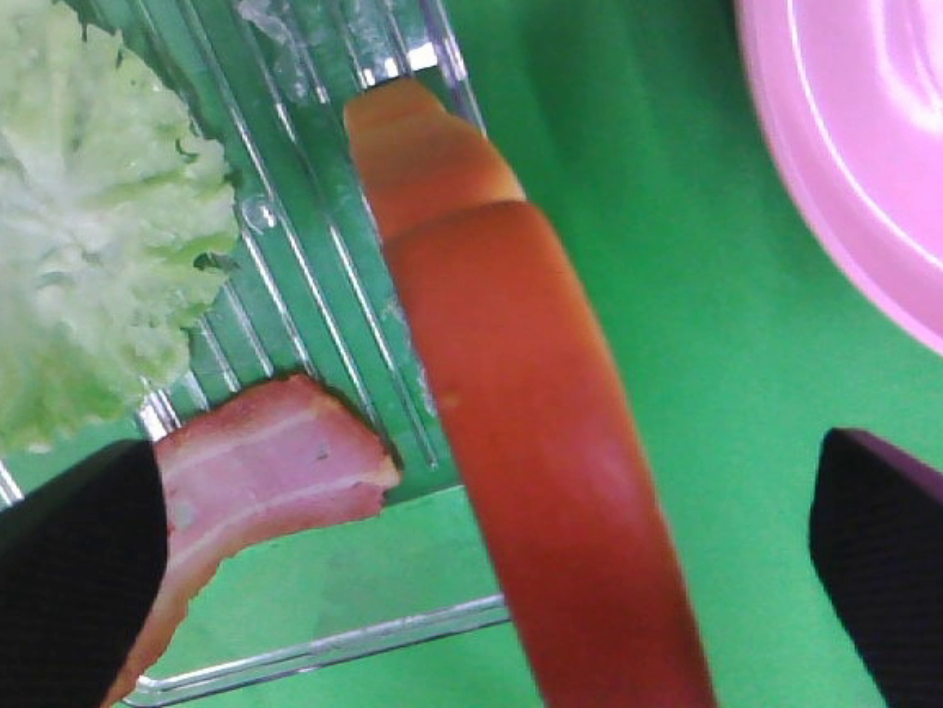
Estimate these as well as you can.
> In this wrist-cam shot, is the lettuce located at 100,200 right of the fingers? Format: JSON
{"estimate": false}
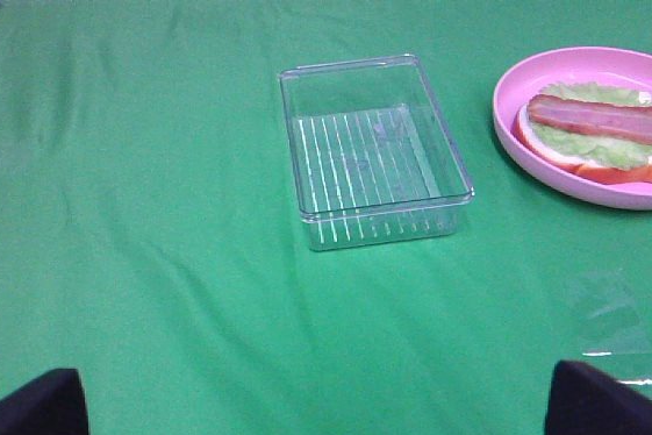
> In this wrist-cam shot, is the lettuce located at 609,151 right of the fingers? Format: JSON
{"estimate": true}
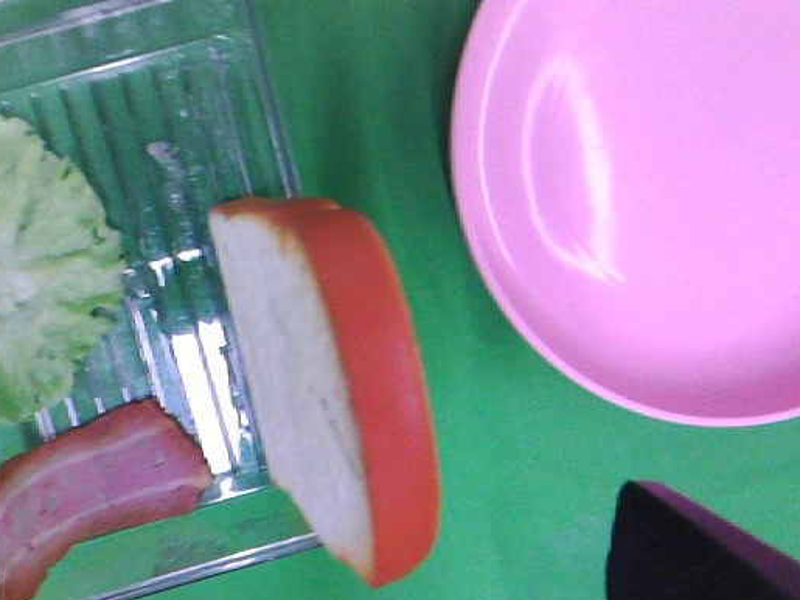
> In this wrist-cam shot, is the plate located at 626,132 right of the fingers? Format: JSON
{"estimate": true}
